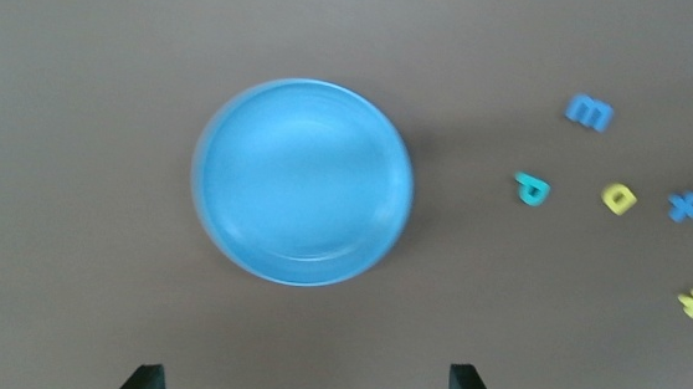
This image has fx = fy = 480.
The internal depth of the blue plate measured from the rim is 0.8 in.
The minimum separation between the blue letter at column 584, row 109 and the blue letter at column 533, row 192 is 2.4 in.
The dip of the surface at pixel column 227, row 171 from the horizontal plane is 22°.
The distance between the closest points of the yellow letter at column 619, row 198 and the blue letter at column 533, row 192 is 2.2 in.
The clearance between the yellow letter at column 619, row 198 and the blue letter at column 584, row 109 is 2.2 in.
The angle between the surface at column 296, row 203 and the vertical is 88°.
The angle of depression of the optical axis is 74°.
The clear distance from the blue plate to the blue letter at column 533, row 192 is 4.1 in.
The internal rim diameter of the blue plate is 7.4 in.
